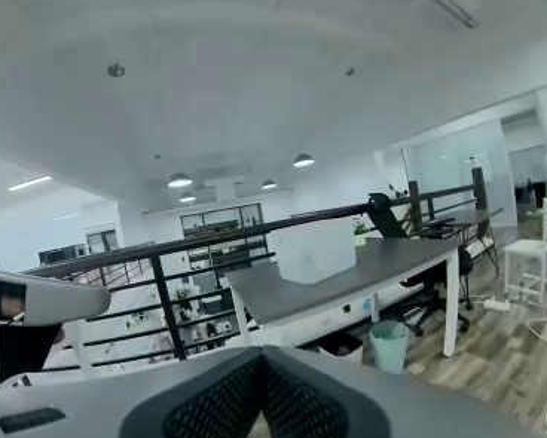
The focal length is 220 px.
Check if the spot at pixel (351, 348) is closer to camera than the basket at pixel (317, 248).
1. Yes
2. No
2
